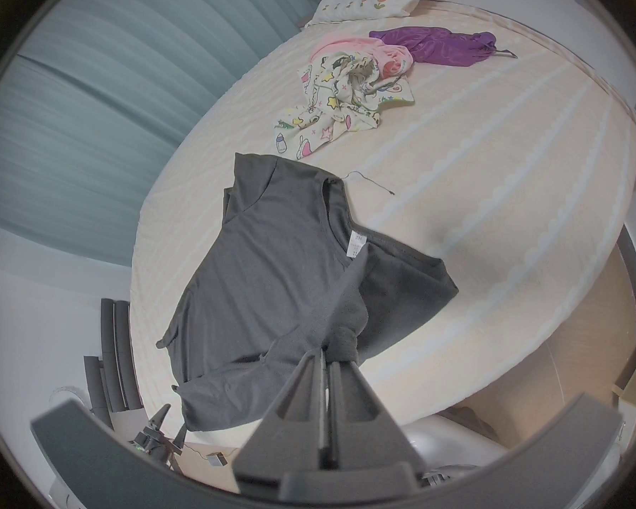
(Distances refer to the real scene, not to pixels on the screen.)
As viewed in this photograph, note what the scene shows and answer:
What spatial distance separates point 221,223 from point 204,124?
0.808 meters

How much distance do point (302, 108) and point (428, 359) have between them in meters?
0.452

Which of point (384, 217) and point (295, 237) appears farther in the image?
point (295, 237)

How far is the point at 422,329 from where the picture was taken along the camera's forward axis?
17.0cm

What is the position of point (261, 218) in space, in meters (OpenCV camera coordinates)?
(-0.098, -0.062, 0.311)

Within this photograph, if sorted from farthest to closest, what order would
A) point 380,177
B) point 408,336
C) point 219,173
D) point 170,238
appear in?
point 170,238
point 219,173
point 380,177
point 408,336

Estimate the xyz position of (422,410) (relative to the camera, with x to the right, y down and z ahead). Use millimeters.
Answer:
(117, 176, 150)

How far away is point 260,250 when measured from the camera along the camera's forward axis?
0.297 metres

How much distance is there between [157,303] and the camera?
48.8cm

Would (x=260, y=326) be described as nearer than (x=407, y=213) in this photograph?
No

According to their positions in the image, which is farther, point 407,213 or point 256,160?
point 256,160

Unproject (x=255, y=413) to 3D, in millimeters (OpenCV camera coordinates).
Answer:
(-101, 252, 228)

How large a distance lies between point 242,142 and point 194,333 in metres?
0.497

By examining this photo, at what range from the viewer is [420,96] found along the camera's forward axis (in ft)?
0.749

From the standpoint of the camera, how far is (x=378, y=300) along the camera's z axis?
19.1 centimetres

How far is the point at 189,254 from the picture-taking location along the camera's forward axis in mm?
426

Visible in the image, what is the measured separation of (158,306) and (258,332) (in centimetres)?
49.1

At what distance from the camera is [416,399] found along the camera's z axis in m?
0.156

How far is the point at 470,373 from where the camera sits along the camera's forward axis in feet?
0.451

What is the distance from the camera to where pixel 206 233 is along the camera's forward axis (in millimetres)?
404

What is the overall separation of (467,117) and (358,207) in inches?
8.98

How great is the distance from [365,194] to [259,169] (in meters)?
0.212

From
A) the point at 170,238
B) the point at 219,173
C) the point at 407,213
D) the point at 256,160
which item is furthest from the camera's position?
the point at 170,238
